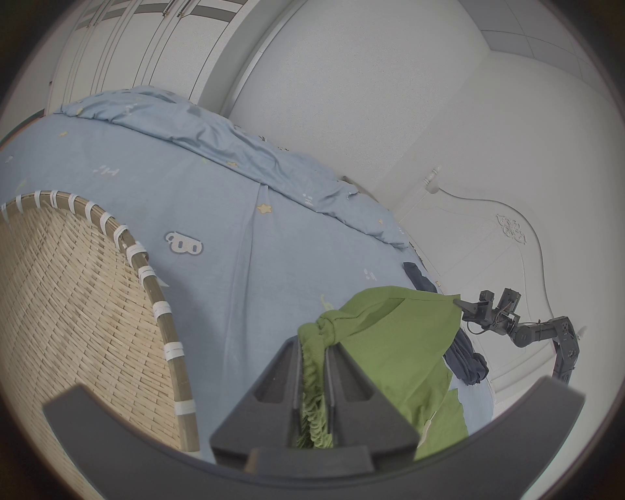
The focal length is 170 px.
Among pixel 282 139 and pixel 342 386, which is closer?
pixel 342 386

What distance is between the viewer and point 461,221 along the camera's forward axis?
0.834m

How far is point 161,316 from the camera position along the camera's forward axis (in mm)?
69

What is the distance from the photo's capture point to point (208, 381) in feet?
0.351

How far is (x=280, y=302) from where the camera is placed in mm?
215

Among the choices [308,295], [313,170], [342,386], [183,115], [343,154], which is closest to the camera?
[342,386]

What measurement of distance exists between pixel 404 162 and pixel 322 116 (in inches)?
35.40

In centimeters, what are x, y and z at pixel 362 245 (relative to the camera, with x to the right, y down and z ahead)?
(16.0, -1.4, 53.1)

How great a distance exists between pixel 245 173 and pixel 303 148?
3.673ft

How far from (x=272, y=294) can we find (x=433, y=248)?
3.740 feet

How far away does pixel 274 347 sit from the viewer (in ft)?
0.548

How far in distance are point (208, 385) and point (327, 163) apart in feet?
5.289

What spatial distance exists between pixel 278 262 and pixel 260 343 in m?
0.130

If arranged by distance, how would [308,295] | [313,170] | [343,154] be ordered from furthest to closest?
[343,154] → [313,170] → [308,295]

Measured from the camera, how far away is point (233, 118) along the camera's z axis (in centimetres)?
103.3

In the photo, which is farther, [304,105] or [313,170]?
[304,105]

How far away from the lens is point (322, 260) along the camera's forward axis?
13.38 inches

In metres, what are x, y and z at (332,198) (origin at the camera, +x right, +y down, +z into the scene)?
(0.069, -0.176, 0.555)

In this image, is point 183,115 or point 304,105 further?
point 304,105

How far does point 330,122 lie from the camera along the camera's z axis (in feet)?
3.898

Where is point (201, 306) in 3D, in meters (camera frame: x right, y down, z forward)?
(-0.115, 0.058, 0.151)

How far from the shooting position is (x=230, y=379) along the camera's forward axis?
0.389 feet
